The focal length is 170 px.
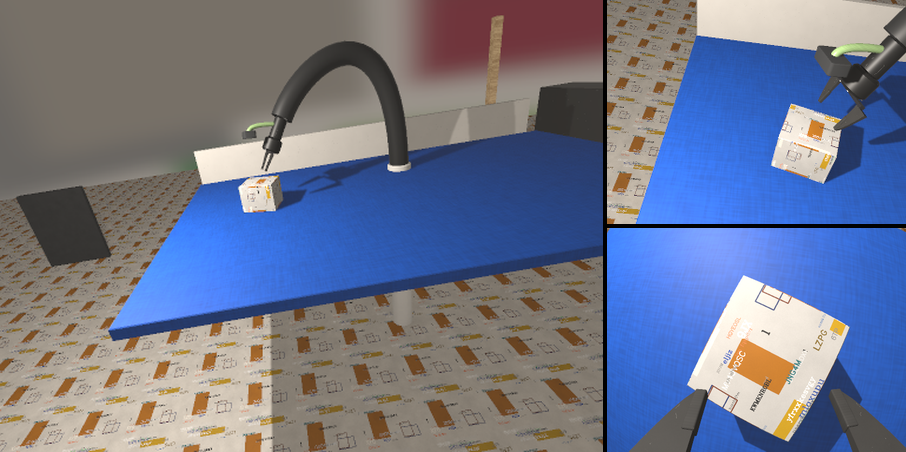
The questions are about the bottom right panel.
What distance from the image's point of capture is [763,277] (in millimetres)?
237

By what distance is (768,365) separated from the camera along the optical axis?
137mm

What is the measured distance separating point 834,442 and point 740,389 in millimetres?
180

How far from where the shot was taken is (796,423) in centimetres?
13.0

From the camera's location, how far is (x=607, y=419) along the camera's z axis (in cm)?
25.8

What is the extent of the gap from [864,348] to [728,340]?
0.623ft

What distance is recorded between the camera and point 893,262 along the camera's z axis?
0.697ft

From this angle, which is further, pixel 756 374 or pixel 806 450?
pixel 806 450

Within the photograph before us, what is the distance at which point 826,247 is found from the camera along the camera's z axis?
0.753 feet

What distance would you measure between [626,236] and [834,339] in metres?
0.504

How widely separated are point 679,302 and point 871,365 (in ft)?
1.004

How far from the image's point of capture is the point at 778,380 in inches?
5.30

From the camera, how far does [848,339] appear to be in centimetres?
21.5

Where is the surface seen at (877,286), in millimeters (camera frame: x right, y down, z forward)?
(190, -83, 214)

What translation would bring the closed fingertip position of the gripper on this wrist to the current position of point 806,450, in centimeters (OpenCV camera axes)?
(6.5, 12.6, 10.4)

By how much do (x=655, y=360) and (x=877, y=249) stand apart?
42.5 centimetres

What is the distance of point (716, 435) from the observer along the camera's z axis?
226 millimetres

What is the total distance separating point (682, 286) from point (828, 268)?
231 millimetres

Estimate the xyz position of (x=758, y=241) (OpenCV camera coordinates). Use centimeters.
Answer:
(0.4, -15.8, 24.4)

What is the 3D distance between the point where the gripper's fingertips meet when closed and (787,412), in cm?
4.1

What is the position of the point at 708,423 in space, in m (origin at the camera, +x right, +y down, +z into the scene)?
(-0.072, 0.124, 0.229)

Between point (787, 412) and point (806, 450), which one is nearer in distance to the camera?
point (787, 412)
